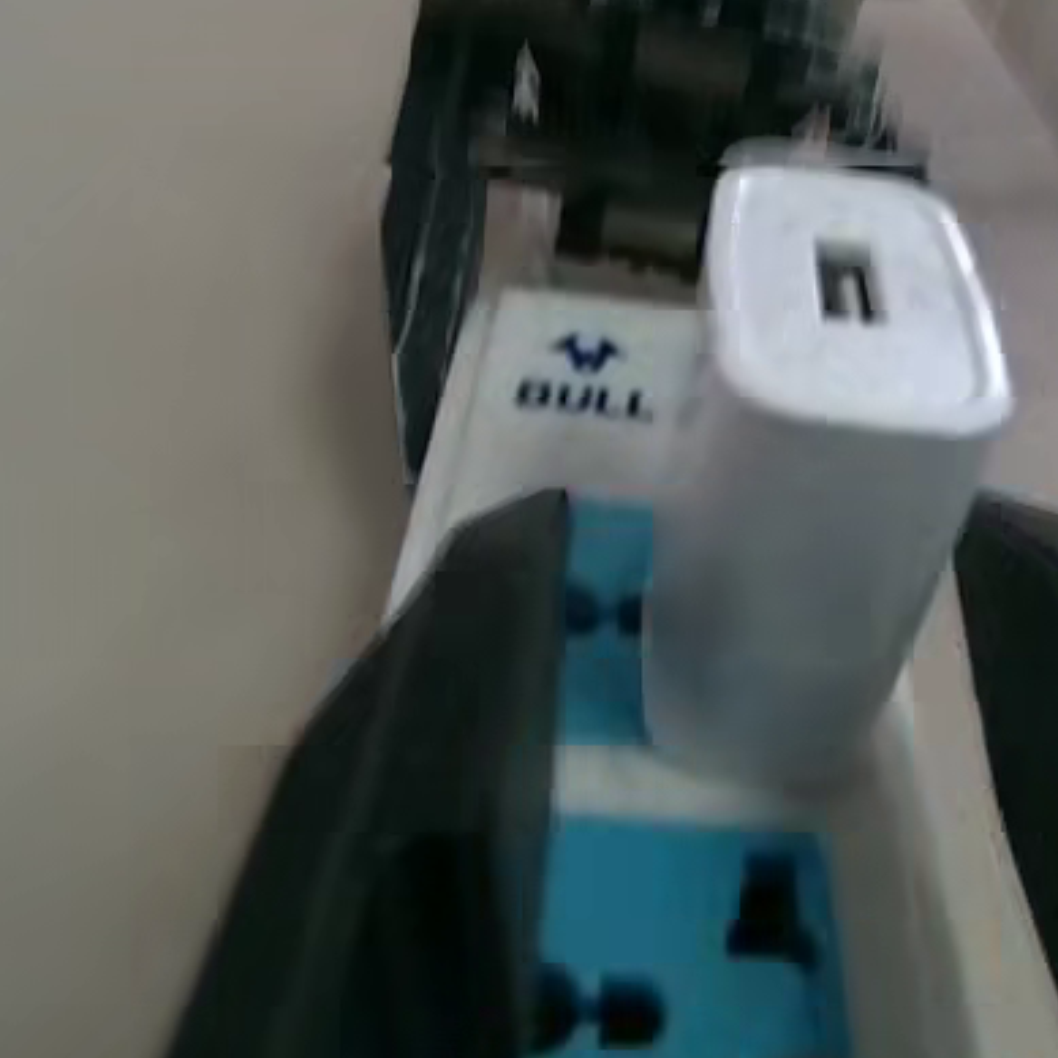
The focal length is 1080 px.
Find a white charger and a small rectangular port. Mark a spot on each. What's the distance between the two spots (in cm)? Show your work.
White charger: at (849, 401), depth ~ 7.9 cm
Small rectangular port: at (844, 265), depth ~ 9.3 cm
Offset across the image ~ 1.3 cm
Depth offset = 9.3 - 7.9 = 1.4 cm
Straight-line distance = sqrt(offset across the image**2 + depth offset**2) = sqrt(1.3**2 + 1.4**2) = 1.9 cm
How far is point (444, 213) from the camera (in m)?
0.157
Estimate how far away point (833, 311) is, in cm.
8.9
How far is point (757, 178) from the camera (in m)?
0.102
